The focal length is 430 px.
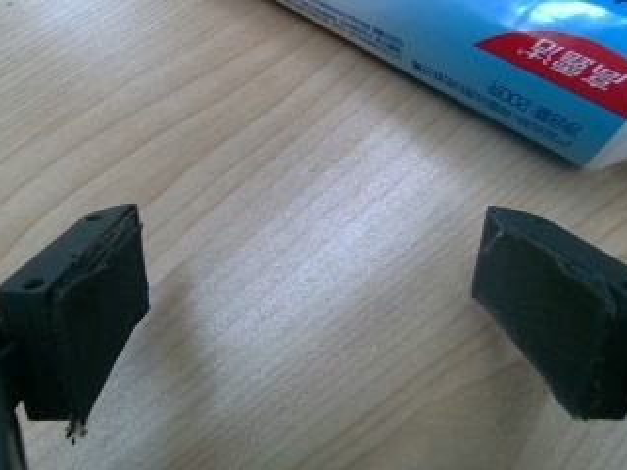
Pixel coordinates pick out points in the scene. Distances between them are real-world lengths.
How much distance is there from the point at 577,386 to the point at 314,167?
0.08 meters

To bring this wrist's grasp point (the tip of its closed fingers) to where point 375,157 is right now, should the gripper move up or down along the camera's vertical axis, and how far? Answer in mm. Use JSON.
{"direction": "up", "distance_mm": 25}

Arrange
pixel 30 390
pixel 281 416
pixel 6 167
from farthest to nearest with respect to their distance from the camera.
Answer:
pixel 6 167 → pixel 281 416 → pixel 30 390

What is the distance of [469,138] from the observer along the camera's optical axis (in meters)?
0.13

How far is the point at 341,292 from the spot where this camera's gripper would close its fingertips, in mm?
14

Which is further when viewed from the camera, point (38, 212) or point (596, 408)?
point (38, 212)

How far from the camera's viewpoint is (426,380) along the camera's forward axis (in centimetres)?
10.4

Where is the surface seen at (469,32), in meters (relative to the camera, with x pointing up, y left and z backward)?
(0.051, -0.039, -0.110)

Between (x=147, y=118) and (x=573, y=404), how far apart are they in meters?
0.13

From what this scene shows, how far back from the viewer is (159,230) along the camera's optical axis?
0.387 ft

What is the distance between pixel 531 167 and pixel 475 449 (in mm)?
78

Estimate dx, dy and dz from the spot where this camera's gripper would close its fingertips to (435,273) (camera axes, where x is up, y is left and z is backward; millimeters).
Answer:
(-8, -30, -2)

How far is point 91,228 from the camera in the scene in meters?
0.08

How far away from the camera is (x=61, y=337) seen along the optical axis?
6.3 cm

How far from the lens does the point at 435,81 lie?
4.93 inches

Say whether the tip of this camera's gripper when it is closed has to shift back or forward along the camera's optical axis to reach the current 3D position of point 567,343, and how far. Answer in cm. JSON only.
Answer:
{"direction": "back", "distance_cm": 3.8}

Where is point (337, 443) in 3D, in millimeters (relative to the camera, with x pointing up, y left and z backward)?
(-48, -5, -98)

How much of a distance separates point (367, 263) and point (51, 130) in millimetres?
108

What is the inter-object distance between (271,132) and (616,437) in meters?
0.12

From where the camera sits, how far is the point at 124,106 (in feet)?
0.44

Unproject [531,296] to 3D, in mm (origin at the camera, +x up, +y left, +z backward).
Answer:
(-11, -40, -81)

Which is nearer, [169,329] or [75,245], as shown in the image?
[75,245]

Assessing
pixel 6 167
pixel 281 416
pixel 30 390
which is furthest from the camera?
pixel 6 167

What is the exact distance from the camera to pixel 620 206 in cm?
12.1

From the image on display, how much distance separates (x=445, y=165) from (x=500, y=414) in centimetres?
6.7

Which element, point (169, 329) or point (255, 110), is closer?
point (169, 329)

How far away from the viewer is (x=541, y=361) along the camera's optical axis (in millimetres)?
81
